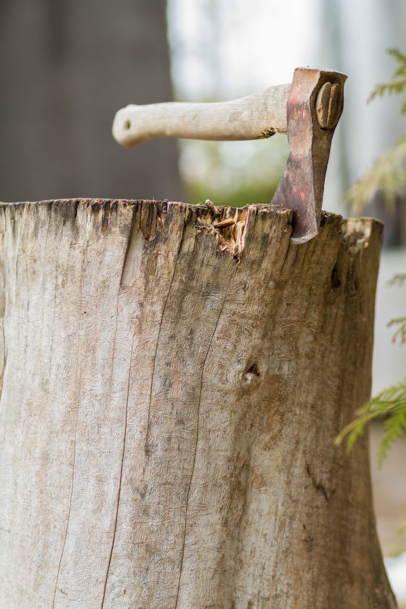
Length of the axe head at pixel (308, 146) (mm)?
150 millimetres.
Would you mind estimating how wide the wooden axe handle at pixel (206, 118) is (mm)?
36 millimetres.
Find the distance between the wooden axe handle at pixel (206, 118) and the camera. Report lengths in mm.
943 millimetres.
What is the Euclidean distance between the wooden axe handle at pixel (206, 118) and the axe head at pixel (308, 146) (mm)?
175 millimetres.
